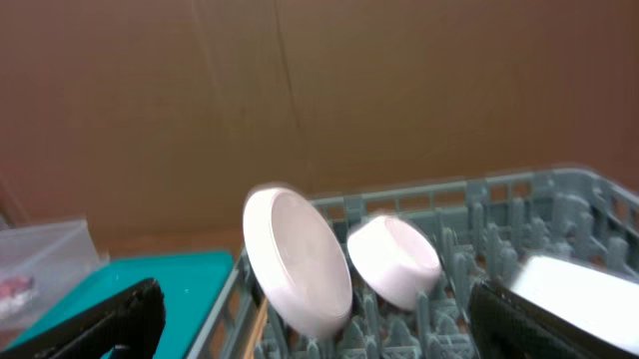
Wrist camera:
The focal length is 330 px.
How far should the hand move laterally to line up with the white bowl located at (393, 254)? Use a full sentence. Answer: The left-right offset of the white bowl located at (393, 254) with respect to the end effector is 3.3 inches to the right.
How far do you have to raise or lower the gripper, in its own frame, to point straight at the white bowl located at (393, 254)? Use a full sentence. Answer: The up/down offset of the white bowl located at (393, 254) from the tool axis, in the gripper's frame, is 6.0 inches down.
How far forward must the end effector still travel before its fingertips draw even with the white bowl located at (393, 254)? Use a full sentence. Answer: Along the gripper's pointing direction, the white bowl located at (393, 254) lies ahead of the fingertips by 8.6 inches.
